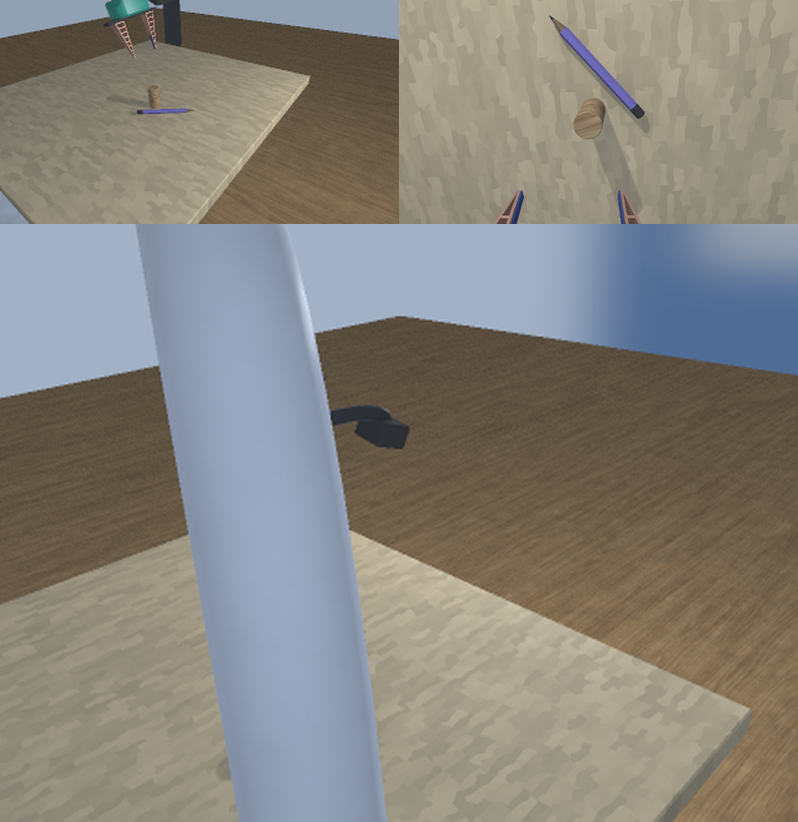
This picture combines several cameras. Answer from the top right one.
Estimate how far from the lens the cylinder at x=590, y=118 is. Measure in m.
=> 0.219
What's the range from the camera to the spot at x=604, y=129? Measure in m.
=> 0.279
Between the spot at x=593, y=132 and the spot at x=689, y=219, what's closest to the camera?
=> spot at x=593, y=132
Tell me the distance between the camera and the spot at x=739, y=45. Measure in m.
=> 0.243
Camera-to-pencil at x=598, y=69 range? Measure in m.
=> 0.250
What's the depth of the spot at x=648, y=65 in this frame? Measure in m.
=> 0.255
